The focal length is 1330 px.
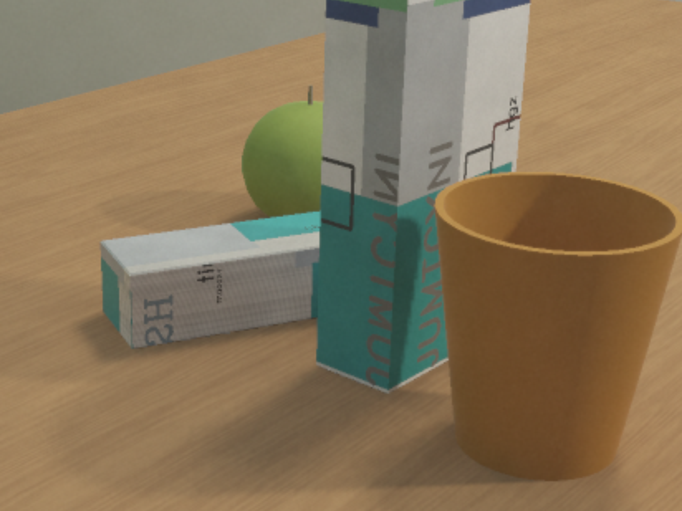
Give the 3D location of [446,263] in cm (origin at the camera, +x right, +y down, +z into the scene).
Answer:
(3.7, 0.3, 46.7)

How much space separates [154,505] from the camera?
17.88 inches

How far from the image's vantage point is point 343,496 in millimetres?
463

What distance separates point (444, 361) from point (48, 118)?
43.3 cm

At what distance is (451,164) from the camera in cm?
52.7

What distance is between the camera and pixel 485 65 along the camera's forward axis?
0.528 m

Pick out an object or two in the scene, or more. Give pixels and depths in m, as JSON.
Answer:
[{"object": "cup", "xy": [550, 315], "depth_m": 0.443}, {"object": "box", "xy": [411, 129], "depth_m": 0.500}]

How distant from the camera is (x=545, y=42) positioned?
3.812 feet

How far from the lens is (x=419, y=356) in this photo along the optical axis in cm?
54.7

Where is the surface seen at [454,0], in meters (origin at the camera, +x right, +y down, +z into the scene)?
(0.042, -0.095, 0.500)

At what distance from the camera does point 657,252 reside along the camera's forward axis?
443 millimetres

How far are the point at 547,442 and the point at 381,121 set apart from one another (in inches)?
5.25

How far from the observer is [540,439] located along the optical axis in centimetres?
46.9

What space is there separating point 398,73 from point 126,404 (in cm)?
16.7
